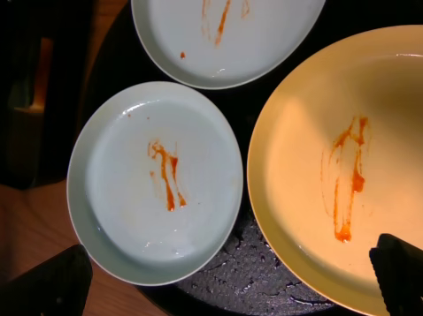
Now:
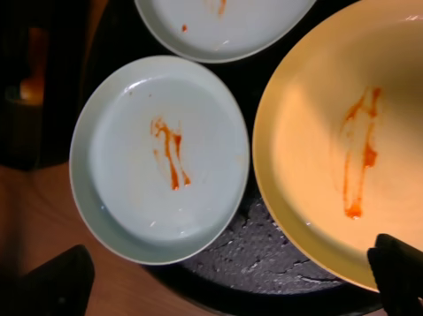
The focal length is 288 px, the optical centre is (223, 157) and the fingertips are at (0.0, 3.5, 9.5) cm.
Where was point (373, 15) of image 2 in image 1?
[360, 51]
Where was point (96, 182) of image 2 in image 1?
[92, 200]
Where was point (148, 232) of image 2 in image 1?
[143, 253]
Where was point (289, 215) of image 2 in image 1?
[282, 238]
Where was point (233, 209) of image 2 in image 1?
[227, 231]
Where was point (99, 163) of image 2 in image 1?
[96, 182]
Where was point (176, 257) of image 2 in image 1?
[170, 278]
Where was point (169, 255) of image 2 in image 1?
[163, 276]
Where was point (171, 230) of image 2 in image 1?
[166, 251]
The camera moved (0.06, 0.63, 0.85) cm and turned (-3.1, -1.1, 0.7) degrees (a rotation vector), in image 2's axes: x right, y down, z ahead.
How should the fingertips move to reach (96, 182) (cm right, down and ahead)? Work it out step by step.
In image 1: (92, 200)
Lens distortion: small
With the camera's turn undone = (92, 200) rotated by (3.1, 1.1, -0.7) degrees = (100, 185)
Parallax in x = 100 - 96 = 4 px, too small to triangulate
Estimated depth ~ 29.6 cm
Right of the camera ~ -13.2 cm
Down from the camera ~ 2.6 cm
From the fingertips = (right, down, depth) - fingertips = (-13.2, 2.6, 29.6) - (0.0, 3.5, 9.5) = (-13.2, -0.9, 20.1) cm
Is that point where the fingertips would close? no
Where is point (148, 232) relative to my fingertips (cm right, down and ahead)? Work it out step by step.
In image 1: (143, 253)
Lens distortion: small
With the camera's turn undone = (143, 253) rotated by (3.1, 1.1, -0.7) degrees = (151, 236)
Parallax in y = 236 - 232 = 4 px, too small to triangulate
Estimated depth ~ 27.4 cm
Right of the camera = (x - centre x) * depth / focal length = (148 - 223) * 27.4 / 288 = -7.1 cm
Down from the camera = (y - centre y) * depth / focal length = (232 - 157) * 27.4 / 288 = 7.1 cm
From the fingertips = (right, down, depth) - fingertips = (-7.1, 7.1, 27.4) - (0.0, 3.5, 9.5) = (-7.1, 3.6, 17.9) cm
Is that point where the fingertips would close? no
